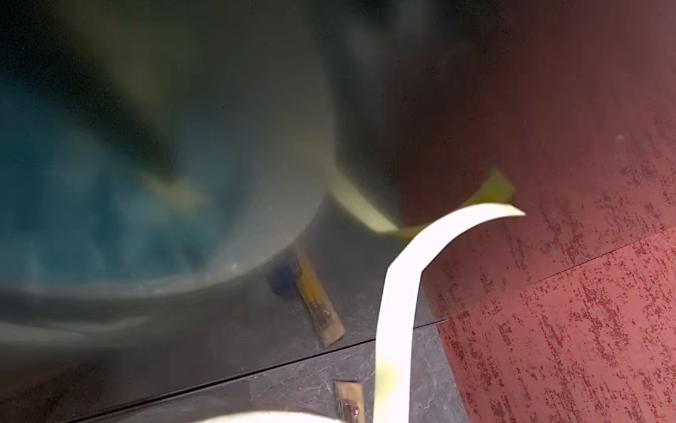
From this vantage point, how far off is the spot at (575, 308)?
It's roughly 67.1 centimetres from the lens.
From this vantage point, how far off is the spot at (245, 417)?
It's roughly 14.3 centimetres from the lens.
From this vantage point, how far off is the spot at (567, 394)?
It's roughly 66.5 centimetres from the lens.
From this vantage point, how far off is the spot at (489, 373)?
It's roughly 77.3 centimetres from the lens.
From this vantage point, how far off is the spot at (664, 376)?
It's roughly 56.6 centimetres from the lens.
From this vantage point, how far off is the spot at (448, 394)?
It's roughly 72.2 centimetres from the lens.
